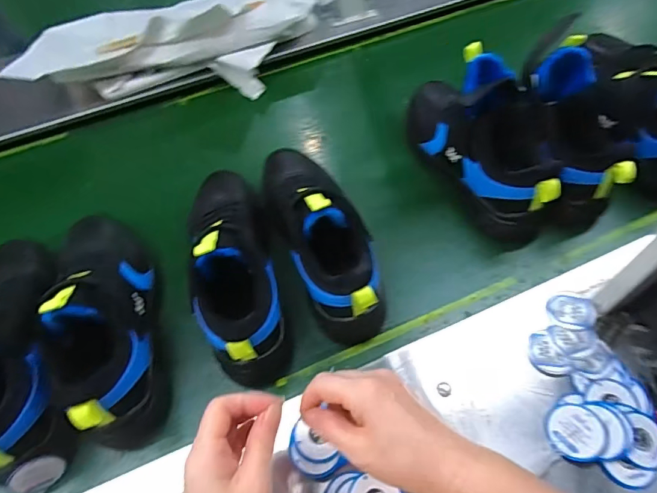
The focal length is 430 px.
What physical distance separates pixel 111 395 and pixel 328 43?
687mm

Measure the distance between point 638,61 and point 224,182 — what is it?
60.3 centimetres

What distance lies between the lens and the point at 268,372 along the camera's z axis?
0.479 meters

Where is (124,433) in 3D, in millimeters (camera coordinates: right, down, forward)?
(-211, 193, 442)

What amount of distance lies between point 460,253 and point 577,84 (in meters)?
0.258

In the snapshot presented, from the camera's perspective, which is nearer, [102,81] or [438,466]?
[438,466]

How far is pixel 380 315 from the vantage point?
0.504m

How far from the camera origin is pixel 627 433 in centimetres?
39.1

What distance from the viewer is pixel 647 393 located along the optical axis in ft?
1.376

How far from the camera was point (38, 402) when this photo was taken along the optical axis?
41.1 cm

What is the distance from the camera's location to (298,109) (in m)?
0.738

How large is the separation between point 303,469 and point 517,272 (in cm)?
34.2

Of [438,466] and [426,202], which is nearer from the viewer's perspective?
[438,466]

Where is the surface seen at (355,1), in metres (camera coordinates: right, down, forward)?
(0.050, -0.460, 0.804)

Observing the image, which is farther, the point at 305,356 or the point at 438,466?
the point at 305,356

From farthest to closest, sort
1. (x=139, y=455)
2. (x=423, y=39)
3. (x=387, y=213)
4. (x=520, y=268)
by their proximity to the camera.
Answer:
1. (x=423, y=39)
2. (x=387, y=213)
3. (x=520, y=268)
4. (x=139, y=455)

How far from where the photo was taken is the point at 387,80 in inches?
29.13

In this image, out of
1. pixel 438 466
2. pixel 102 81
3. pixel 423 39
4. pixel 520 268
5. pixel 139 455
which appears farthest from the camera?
pixel 423 39

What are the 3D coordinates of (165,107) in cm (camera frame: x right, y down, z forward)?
(-28.2, -24.0, 73.8)

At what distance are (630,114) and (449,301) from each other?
0.359 metres

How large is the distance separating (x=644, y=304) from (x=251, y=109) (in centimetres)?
61.9

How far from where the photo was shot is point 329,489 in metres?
0.380

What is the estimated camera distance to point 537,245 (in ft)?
1.820
